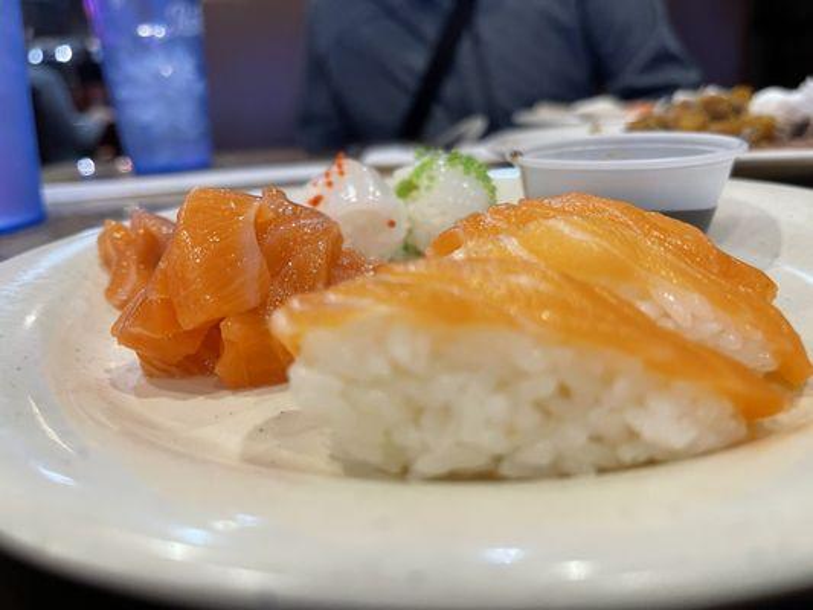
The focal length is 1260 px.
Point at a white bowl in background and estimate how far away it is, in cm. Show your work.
Pixel: (636, 170)
Endpoints: (511, 157), (728, 173)
Size in pixels = √((728 − 511)² + (173 − 157)²) = 218 px
Actual size ≈ 5.3 cm
Depth = focal length × actual size / size in pixels = 1260 × 5.3 / 218 = 30.6 cm
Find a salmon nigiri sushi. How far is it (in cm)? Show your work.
Pixel: (505, 372)
Endpoints: (276, 336), (784, 404)
Size in pixels = √((784 − 276)² + (404 − 336)²) = 513 px
Actual size ≈ 7.9 cm
Depth = focal length × actual size / size in pixels = 1260 × 7.9 / 513 = 19.4 cm
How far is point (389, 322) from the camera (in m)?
0.191
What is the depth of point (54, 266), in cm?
30.1
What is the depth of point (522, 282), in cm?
19.8
